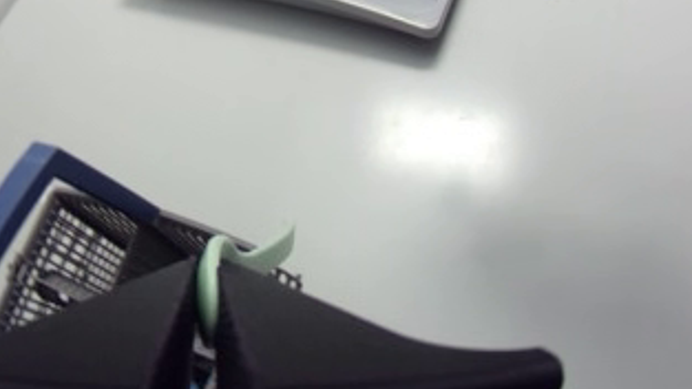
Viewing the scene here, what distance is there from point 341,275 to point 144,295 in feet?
0.924

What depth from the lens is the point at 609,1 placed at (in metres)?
0.421

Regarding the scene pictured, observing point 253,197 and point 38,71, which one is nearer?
point 253,197

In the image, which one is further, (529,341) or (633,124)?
(633,124)

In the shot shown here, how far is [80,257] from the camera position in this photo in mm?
299

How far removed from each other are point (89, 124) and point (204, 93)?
12.4 cm

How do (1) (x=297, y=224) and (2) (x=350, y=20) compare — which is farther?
(2) (x=350, y=20)

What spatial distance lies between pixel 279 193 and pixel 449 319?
160 mm

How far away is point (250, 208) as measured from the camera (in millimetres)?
383

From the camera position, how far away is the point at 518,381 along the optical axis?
46 mm

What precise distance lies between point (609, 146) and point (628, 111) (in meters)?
0.043

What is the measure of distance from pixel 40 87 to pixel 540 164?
50.9 centimetres

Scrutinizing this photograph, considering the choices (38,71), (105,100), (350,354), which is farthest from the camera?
(38,71)

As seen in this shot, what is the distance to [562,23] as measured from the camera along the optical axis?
417mm

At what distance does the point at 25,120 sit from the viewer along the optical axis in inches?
17.97

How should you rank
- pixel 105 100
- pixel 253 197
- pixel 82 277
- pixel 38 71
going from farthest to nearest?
pixel 38 71 → pixel 105 100 → pixel 253 197 → pixel 82 277

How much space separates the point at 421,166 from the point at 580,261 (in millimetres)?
142

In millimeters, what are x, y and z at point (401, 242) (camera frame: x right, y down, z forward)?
(40, 34, 358)

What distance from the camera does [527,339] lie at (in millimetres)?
319

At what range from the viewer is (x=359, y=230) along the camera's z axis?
0.365 m

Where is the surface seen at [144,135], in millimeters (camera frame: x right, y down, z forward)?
(-181, -52, 425)

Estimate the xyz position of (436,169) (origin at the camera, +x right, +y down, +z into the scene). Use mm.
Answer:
(69, -18, 377)

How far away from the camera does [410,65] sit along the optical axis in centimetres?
41.8
